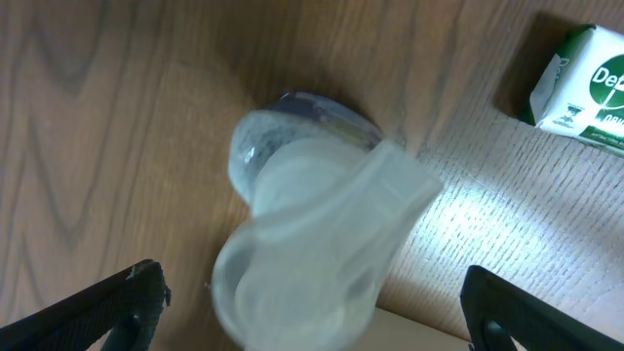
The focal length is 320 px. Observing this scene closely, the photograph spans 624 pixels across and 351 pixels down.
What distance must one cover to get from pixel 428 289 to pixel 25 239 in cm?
35.3

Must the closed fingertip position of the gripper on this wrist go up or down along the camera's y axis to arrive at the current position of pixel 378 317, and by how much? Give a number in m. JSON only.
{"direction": "down", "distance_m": 0.079}

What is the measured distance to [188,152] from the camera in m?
0.236

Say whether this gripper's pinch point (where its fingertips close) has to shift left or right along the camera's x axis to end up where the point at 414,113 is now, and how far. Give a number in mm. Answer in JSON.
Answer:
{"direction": "right", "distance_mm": 70}

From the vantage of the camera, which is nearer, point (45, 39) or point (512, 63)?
point (512, 63)

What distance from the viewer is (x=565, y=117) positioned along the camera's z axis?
17.3cm

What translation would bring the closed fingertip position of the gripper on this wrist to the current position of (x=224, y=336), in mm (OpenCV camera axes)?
(-78, 116, 197)

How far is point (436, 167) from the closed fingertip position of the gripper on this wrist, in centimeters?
15.7

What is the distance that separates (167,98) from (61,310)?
18.8cm

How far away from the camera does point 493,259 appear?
23.7 centimetres

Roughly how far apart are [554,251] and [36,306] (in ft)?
1.506

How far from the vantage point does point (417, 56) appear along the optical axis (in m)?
0.197

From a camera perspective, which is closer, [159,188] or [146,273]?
[146,273]

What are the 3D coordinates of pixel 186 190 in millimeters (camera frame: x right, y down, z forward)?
(-96, 13, 247)

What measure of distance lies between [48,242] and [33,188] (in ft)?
0.169

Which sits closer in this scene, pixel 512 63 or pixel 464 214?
pixel 512 63

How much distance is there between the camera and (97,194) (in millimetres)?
257

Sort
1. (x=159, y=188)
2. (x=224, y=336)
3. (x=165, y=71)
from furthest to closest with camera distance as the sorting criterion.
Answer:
(x=224, y=336) → (x=159, y=188) → (x=165, y=71)

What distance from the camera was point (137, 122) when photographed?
233 mm

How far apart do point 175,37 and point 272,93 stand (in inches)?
2.93

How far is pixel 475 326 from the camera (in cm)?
8.7

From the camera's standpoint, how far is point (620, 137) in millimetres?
174

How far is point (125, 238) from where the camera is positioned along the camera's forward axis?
0.269m

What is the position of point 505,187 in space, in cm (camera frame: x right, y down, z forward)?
(13.7, 0.9, 21.8)

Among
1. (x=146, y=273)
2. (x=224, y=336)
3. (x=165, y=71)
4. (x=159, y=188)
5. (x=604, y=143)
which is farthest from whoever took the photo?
(x=224, y=336)

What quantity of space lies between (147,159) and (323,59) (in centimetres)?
15.2

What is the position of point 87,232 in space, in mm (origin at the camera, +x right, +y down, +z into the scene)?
(-192, 51, 271)
